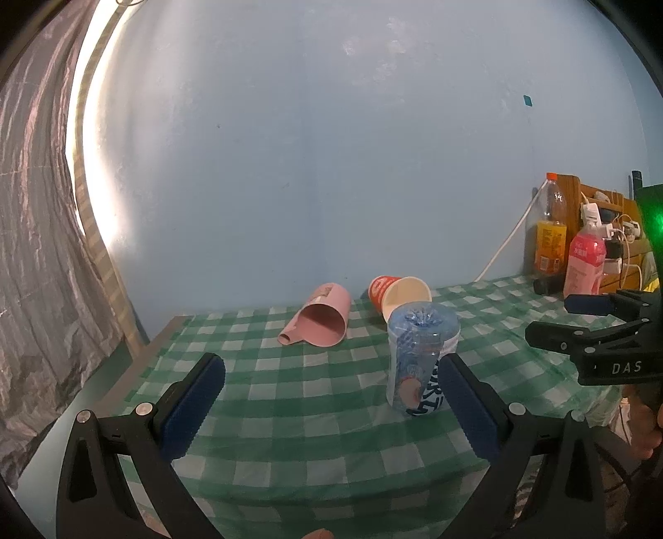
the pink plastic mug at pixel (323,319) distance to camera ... 41.8 cm
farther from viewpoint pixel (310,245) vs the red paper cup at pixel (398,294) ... pixel (310,245)
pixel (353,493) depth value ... 15.5 cm
